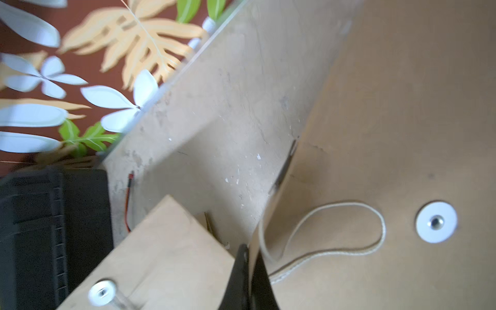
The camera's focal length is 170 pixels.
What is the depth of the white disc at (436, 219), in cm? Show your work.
True size ≈ 3.9 cm
Opposite edges: (436, 201), (436, 242)
Apparent size = 242 - 201 = 41 px
Depth = focal length * true size / apparent size = 170 * 3.9 / 41 = 16.2 cm
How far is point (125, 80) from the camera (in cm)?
37.5
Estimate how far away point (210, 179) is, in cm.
31.7
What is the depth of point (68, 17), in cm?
25.2
